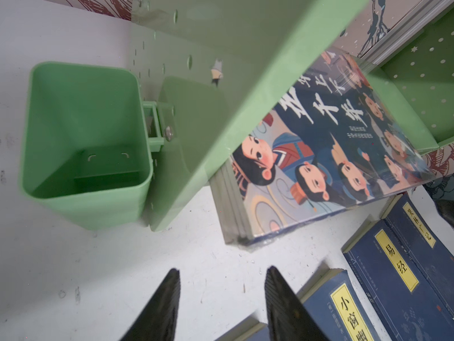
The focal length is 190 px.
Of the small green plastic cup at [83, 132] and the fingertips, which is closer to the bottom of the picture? the fingertips
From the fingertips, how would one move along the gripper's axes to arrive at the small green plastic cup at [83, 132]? 12.8 cm left, 3.3 cm up and 11.4 cm forward
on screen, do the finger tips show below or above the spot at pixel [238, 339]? above
